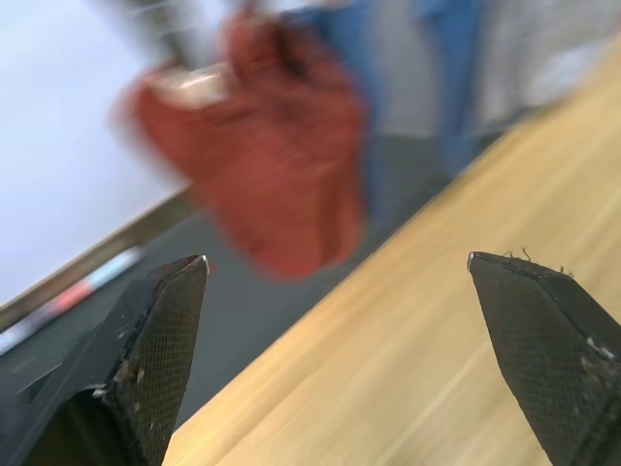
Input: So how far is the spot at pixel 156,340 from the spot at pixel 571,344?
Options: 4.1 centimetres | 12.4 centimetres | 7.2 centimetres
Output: 7.2 centimetres
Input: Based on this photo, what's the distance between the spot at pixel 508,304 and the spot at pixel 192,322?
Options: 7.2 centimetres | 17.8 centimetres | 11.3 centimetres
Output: 7.2 centimetres
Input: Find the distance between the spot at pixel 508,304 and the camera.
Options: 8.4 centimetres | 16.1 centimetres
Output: 8.4 centimetres
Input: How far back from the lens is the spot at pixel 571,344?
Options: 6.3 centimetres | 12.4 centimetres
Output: 6.3 centimetres
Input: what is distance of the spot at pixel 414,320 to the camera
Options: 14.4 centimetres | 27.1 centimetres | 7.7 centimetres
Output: 27.1 centimetres
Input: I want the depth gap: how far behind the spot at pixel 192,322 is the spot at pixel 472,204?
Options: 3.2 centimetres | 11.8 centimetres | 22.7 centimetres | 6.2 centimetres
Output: 22.7 centimetres
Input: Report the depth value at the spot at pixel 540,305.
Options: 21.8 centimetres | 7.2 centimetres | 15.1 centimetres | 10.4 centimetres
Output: 7.2 centimetres
